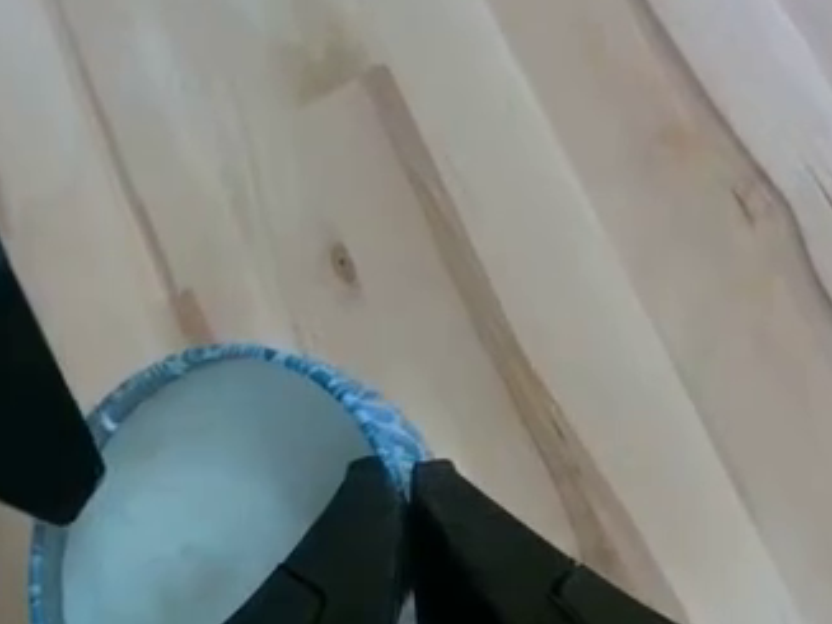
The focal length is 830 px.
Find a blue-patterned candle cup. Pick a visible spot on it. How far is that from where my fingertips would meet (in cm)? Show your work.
Where the fingertips would meet: at (419, 508), depth ≈ 10.9 cm
Blue-patterned candle cup: at (232, 429), depth ≈ 12.3 cm
Ahead = object depth − fingertip depth = 12.3 − 10.9 = 1.4 cm
Right of the fingertips ≈ -2.6 cm
Down from the fingertips ≈ -0.9 cm
Total distance = √(ahead² + right² + down²) = √(1.4² + (-2.6)² + (-0.9)²) = 3.1 cm
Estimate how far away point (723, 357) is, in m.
0.28
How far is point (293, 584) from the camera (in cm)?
7.2
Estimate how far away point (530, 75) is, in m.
0.31
